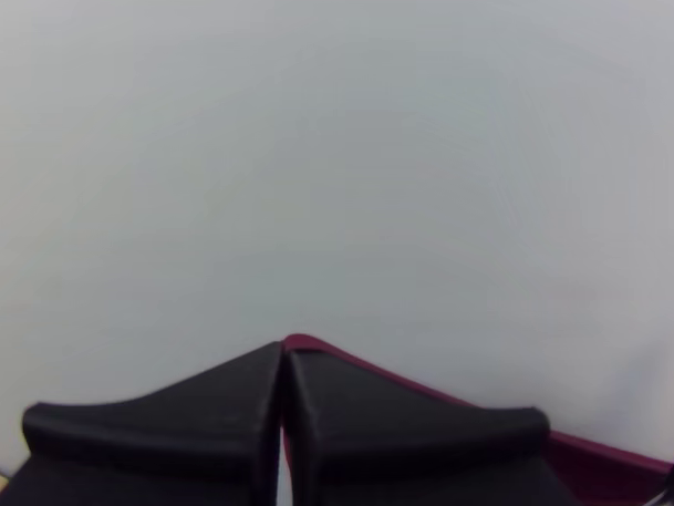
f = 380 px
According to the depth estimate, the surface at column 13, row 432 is 8.5 inches from the camera.
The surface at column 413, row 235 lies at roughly 7.0 inches from the camera.
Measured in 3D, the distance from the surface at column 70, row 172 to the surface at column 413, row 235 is 6.9 inches.
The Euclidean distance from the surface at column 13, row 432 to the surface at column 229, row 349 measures 9.7 inches.
